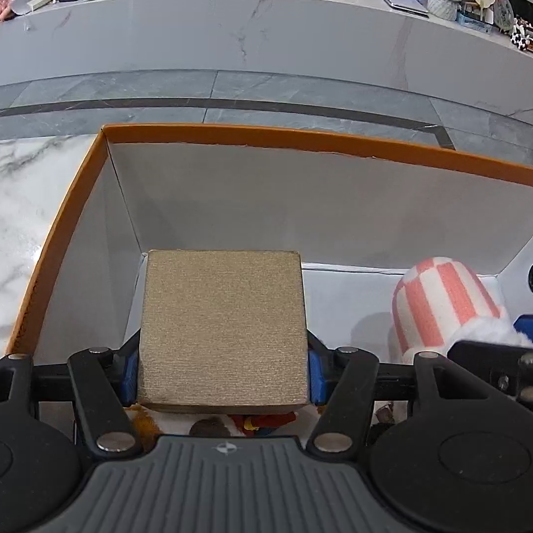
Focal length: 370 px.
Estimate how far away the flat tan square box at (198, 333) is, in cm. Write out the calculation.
Real size ≈ 5.7 cm
Edges: (139, 333), (307, 335)
Apparent size = sqrt((307 - 139)^2 + (335 - 333)^2) = 168 px
Depth = focal length * real size / apparent size = 370 * 5.7 / 168 = 12.6 cm
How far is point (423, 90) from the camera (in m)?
1.122
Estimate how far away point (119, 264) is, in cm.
21.3
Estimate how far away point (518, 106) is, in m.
1.045
